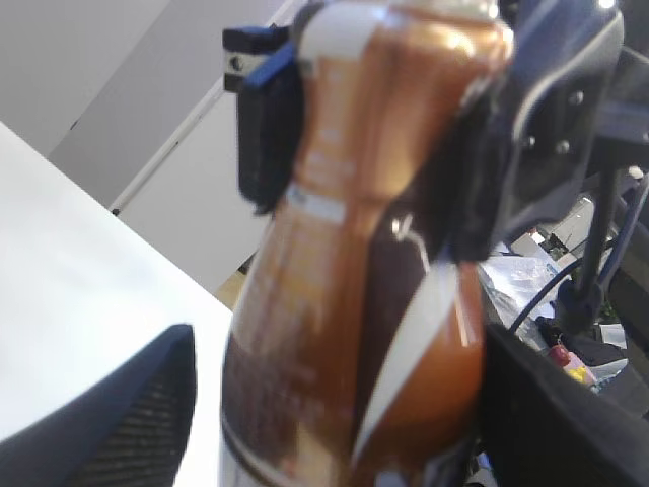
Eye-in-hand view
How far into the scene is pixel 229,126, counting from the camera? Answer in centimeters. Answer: 134.5
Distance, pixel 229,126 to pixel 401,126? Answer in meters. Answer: 1.326
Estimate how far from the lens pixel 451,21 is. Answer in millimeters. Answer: 70
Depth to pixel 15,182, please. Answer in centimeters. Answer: 57.2
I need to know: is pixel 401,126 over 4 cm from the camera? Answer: yes
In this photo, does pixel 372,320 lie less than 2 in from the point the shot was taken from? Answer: no
